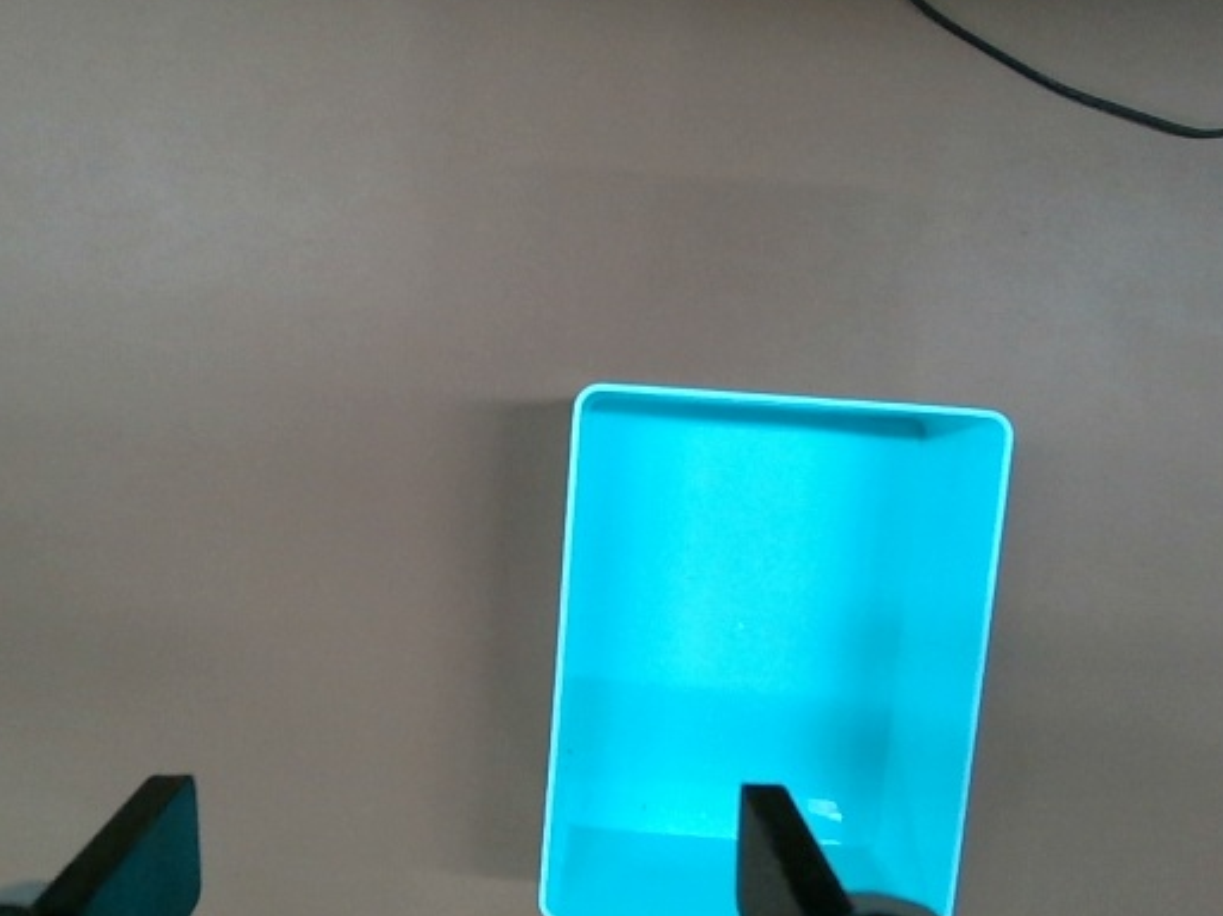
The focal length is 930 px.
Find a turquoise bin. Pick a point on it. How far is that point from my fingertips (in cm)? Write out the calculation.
Where the fingertips would meet: pixel (476, 800), depth ≈ 16.4 cm
Turquoise bin: pixel (783, 556), depth ≈ 61.0 cm
Forward = object depth - fingertip depth = 61.0 - 16.4 = 44.6 cm
Right of the fingertips ≈ 17.3 cm
Down from the fingertips ≈ 0.2 cm
Distance = sqrt(forward^2 + right^2 + down^2) = sqrt(44.6^2 + 17.3^2 + 0.2^2) = 47.8 cm
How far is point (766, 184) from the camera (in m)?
0.584
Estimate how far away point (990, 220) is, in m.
0.581
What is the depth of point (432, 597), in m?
0.623
